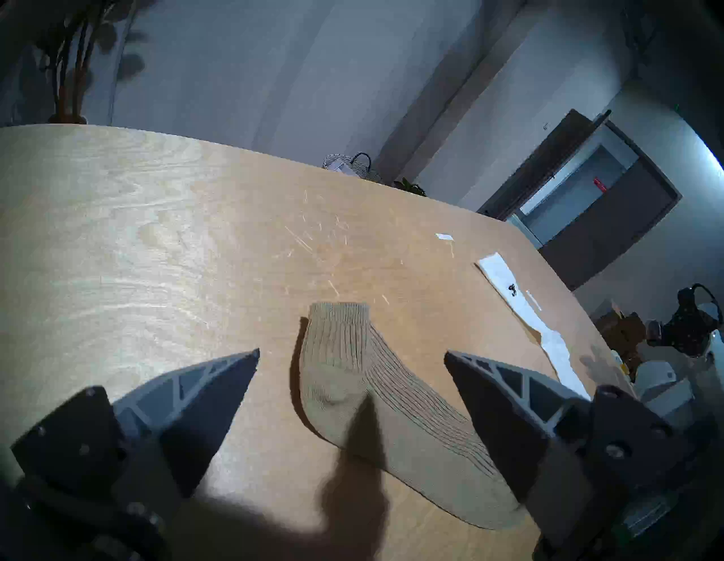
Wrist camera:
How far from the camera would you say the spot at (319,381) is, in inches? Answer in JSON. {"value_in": 6.3}
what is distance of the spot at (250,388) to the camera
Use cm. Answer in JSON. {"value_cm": 14.2}
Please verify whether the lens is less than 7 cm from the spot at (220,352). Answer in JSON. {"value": false}
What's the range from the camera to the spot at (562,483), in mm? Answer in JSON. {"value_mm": 50}
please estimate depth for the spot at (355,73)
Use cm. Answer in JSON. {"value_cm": 137.5}
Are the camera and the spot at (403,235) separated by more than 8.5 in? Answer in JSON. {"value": true}
